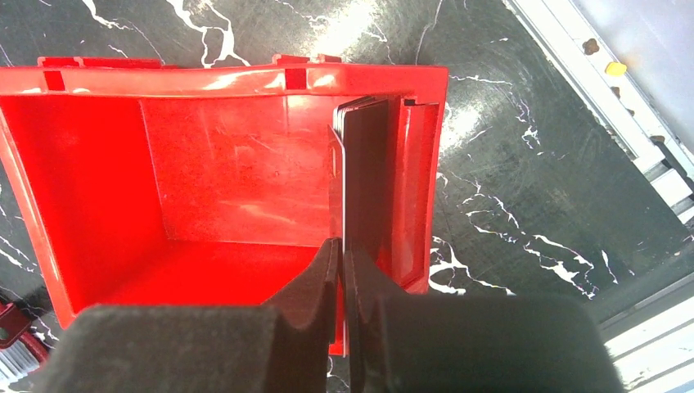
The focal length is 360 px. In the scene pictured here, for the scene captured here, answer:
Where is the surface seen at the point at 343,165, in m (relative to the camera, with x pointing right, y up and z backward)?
(-0.001, 0.012, -0.120)

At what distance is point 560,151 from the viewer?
191 mm

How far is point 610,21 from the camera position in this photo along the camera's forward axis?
181 millimetres

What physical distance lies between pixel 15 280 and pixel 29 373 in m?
0.095

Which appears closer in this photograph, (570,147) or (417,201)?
(417,201)

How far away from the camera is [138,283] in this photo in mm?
183

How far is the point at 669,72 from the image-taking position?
7.16 inches

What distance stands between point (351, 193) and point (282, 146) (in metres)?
0.088

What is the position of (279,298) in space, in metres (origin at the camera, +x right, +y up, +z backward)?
(-0.016, -0.023, -0.081)

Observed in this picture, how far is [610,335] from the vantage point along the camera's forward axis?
0.759 ft

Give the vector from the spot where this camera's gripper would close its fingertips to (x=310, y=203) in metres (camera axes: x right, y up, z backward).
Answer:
(-0.014, 0.016, -0.060)

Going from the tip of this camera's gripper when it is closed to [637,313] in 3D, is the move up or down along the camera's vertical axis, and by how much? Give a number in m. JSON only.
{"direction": "down", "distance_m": 0.055}

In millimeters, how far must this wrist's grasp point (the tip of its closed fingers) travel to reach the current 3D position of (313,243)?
71

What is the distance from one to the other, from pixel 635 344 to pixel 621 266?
6.2 cm

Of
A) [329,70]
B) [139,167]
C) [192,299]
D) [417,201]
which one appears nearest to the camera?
[329,70]

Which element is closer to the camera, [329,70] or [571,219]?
[329,70]

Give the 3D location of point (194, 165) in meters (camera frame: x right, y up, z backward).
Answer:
(-0.090, 0.020, -0.208)

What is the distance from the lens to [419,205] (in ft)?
0.483

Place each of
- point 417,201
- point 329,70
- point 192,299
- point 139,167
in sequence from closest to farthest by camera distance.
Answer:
1. point 329,70
2. point 417,201
3. point 192,299
4. point 139,167

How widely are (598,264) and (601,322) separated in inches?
1.79

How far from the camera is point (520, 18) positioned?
0.560ft

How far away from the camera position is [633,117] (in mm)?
197

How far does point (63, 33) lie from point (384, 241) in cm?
21.2

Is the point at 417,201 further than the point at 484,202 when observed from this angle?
No

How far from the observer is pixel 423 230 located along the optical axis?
0.153 meters

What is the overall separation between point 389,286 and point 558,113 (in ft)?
0.499

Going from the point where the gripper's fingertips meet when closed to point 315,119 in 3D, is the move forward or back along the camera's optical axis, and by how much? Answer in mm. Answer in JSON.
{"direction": "forward", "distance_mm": 43}
